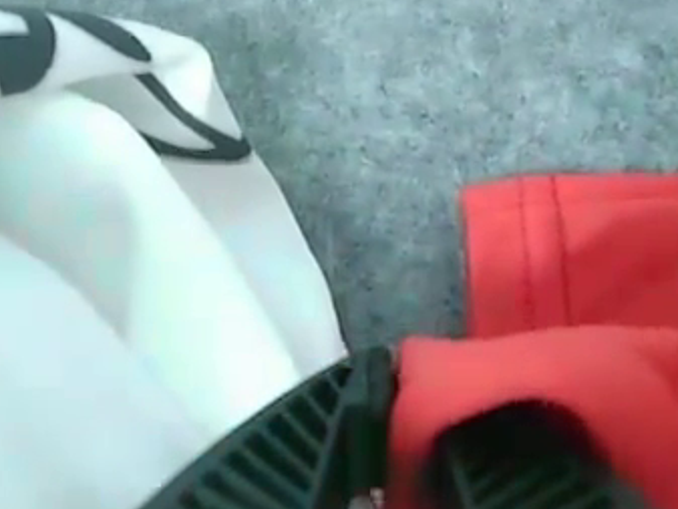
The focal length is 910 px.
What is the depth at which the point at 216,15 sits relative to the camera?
0.613ft

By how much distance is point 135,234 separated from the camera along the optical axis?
135mm

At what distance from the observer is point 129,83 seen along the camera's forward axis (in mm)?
147

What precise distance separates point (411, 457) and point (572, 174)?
6.9 cm

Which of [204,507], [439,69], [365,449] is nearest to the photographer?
[204,507]

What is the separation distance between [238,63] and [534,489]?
113mm

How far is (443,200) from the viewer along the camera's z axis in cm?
17.0

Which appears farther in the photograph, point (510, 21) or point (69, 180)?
point (510, 21)

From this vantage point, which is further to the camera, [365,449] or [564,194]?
[564,194]

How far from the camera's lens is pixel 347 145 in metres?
0.176

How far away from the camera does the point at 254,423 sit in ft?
0.373

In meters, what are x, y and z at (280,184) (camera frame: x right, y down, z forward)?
(-0.011, -0.014, 0.176)

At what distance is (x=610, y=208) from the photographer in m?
0.150

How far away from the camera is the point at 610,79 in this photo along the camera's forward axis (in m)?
0.170

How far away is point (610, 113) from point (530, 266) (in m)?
0.040

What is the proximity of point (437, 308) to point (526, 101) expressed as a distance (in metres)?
0.044

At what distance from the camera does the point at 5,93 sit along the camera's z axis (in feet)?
0.417

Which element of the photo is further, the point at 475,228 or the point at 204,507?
the point at 475,228

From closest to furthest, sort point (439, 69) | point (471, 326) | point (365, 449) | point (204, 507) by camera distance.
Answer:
point (204, 507) < point (365, 449) < point (471, 326) < point (439, 69)

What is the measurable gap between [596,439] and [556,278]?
44mm

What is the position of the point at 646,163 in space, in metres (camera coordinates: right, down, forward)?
(0.058, -0.017, 0.165)

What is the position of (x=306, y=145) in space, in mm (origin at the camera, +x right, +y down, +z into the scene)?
(-6, -21, 177)
